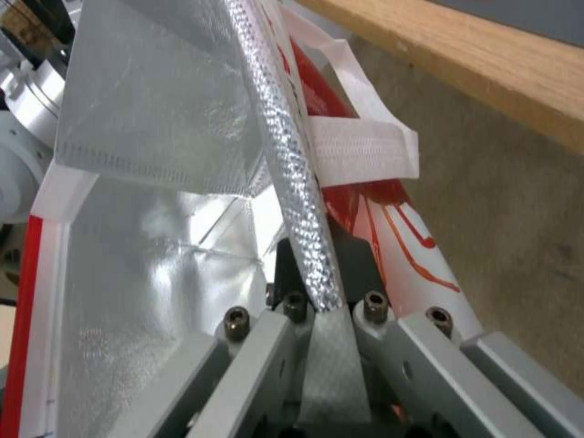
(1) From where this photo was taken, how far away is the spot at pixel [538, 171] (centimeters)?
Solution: The depth is 83.6 cm.
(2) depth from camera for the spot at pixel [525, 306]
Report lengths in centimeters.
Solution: 72.6 cm from the camera.
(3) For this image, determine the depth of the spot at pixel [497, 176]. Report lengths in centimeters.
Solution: 88.3 cm from the camera.
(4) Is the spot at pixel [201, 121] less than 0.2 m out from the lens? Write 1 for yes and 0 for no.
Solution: 0
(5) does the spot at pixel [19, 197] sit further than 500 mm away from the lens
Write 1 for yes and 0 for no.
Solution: 0
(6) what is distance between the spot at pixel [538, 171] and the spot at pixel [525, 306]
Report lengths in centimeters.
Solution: About 31.5 cm.
